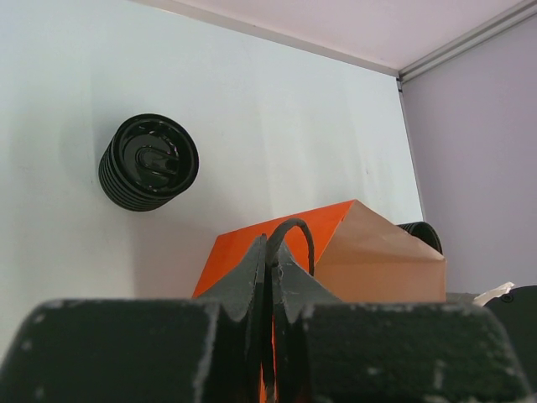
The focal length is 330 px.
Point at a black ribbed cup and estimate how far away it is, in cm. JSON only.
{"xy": [149, 161], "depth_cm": 34.7}
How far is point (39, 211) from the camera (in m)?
0.342
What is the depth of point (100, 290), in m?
0.361
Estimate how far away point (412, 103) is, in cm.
83.8
